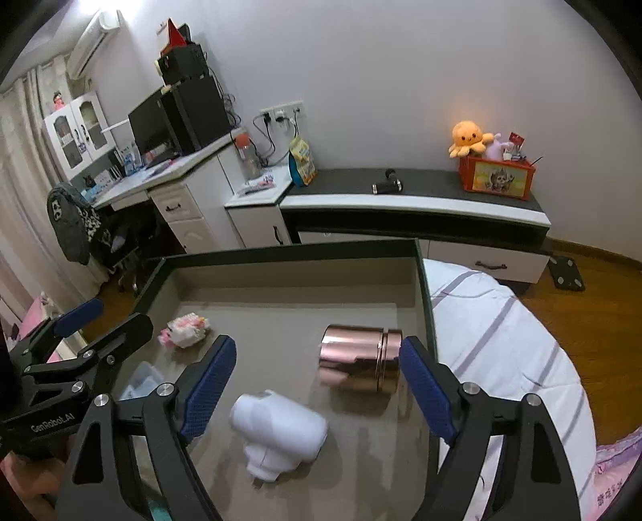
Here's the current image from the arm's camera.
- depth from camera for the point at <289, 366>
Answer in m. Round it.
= 0.19
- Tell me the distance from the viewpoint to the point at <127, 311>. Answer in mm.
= 1409
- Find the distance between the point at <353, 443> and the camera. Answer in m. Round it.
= 0.14
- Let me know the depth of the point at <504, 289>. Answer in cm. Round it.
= 20
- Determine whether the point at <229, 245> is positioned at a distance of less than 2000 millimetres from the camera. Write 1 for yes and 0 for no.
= 1
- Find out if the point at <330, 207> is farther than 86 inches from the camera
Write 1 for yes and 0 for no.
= 0
